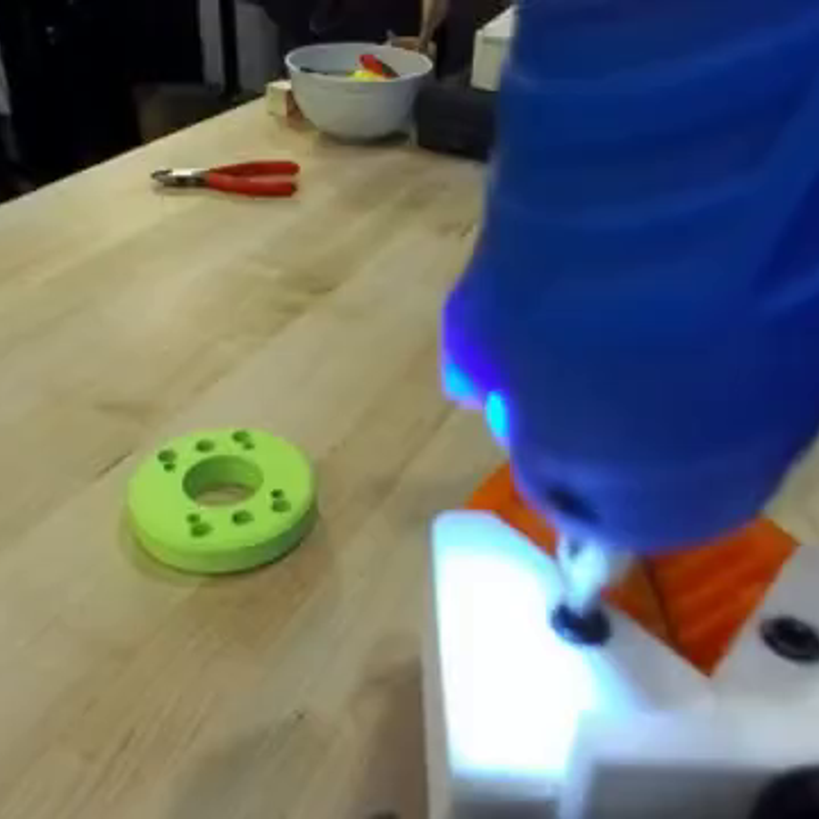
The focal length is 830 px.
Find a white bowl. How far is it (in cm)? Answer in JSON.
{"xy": [358, 87], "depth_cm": 80.1}
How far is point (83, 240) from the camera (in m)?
0.652
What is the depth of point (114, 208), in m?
0.709
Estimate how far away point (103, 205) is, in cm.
70.8
